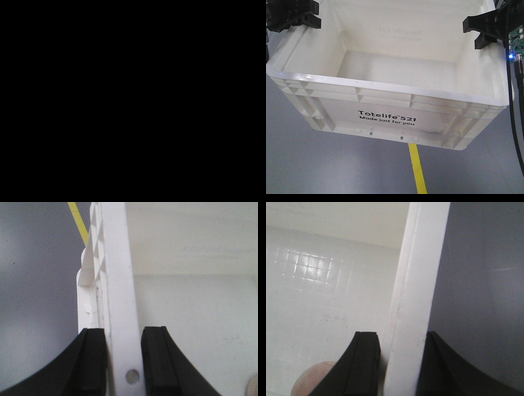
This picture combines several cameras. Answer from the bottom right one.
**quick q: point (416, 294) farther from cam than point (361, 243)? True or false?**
False.

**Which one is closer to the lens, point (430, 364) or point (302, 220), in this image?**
Point (430, 364).

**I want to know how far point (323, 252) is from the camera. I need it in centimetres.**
32.3 cm.

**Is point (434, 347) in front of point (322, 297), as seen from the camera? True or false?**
True.

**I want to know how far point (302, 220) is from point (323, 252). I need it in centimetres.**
5.6 cm.

